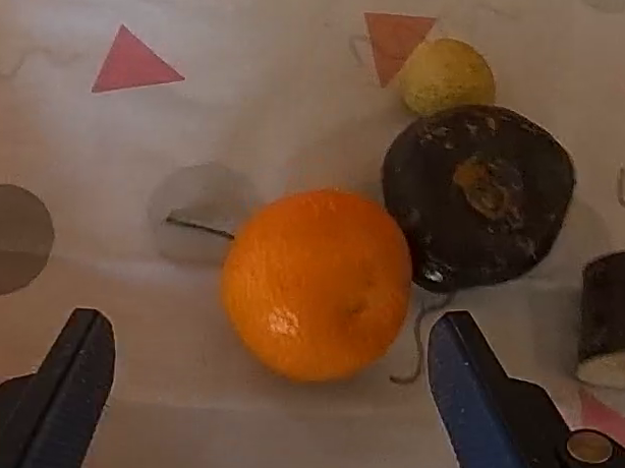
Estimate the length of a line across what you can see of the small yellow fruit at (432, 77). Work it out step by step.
Actual span ≈ 2.7 cm
Edge pixels: (398, 84), (488, 66)
Span in the image = sqrt((488 - 398)^2 + (84 - 66)^2) = 92 px
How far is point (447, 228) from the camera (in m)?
0.143
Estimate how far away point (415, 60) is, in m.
0.175
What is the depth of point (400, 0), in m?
0.206
